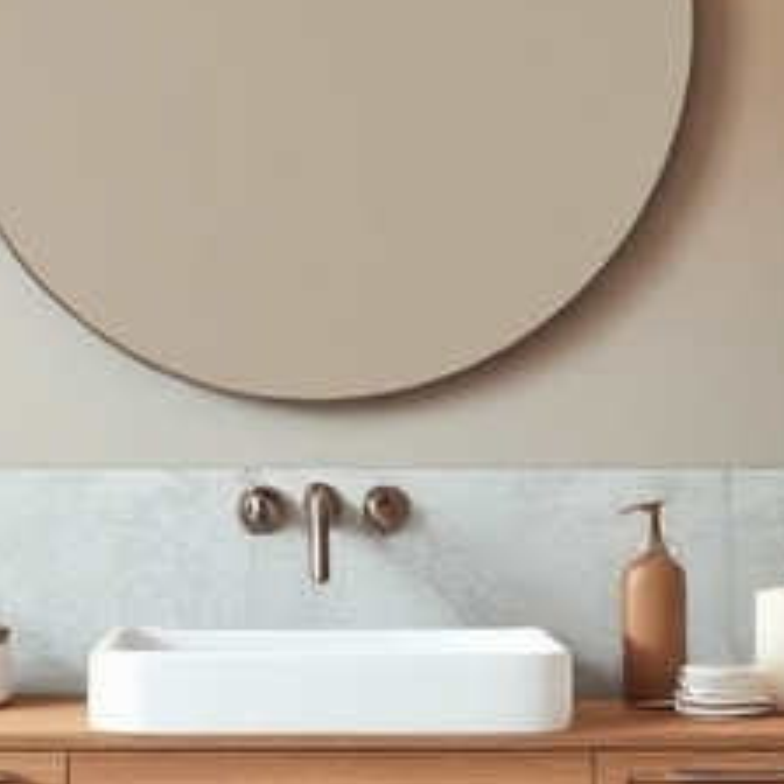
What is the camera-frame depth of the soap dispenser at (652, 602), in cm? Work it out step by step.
Edges: (654, 498), (652, 708)
True size across the view ≈ 27.2 cm
Size in pixels = √((654 - 652)² + (708 - 498)²) = 210 px
Focal length ≈ 3630 px
Distance = focal length · true size / size in pixels = 3630 · 27.2 / 210 = 470.2 cm
